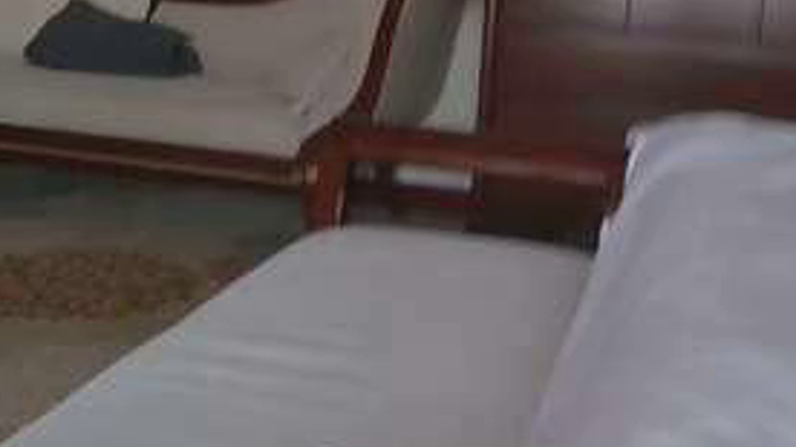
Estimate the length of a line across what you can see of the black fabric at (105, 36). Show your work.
Actual span ≈ 44.8 cm
Edge pixels: (37, 31), (189, 43)
Span in the image = √((189 − 37)² + (43 − 31)²) = 152 px
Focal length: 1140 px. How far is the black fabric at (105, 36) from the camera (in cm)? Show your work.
Distance = focal length × actual span ÷ span in the image = 1140 × 44.8 ÷ 152 = 336.0 cm
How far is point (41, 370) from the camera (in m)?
2.153
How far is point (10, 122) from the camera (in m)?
3.099
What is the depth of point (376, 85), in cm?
293.6
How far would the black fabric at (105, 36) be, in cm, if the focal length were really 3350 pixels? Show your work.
Distance = focal length × actual span ÷ span in the image = 3350 × 44.8 ÷ 152 = 987.4 cm
